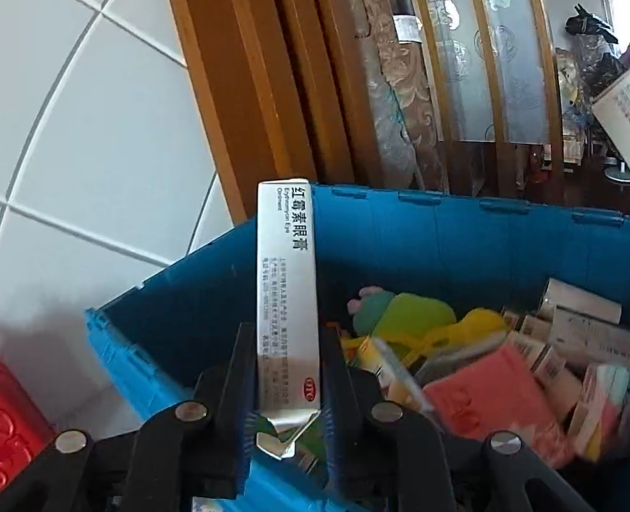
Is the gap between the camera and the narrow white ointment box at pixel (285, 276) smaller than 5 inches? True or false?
True

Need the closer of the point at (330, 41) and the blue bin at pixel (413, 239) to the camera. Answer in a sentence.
Between the point at (330, 41) and the blue bin at pixel (413, 239), the one more in the foreground is the blue bin at pixel (413, 239).

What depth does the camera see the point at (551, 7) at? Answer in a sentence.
The camera is separated from the point at (551, 7) by 104.5 inches.

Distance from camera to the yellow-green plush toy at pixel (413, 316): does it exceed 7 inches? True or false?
True

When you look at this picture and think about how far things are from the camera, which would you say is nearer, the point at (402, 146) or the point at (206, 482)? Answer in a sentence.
Comparing the point at (402, 146) with the point at (206, 482), the nearer to the camera is the point at (206, 482).

